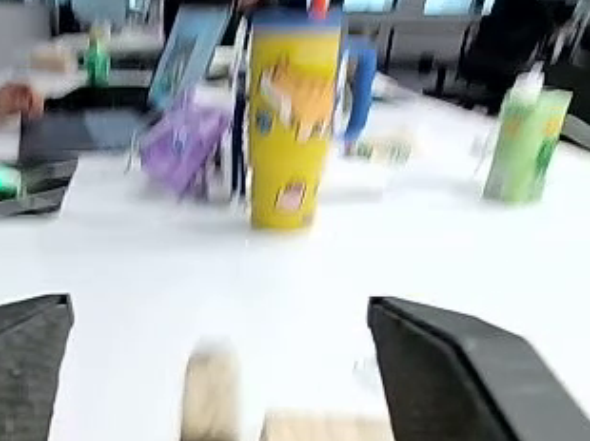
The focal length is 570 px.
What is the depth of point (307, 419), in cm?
28.0
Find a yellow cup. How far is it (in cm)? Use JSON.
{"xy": [295, 46], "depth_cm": 51.3}
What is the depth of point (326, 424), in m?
0.28
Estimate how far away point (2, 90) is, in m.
1.06
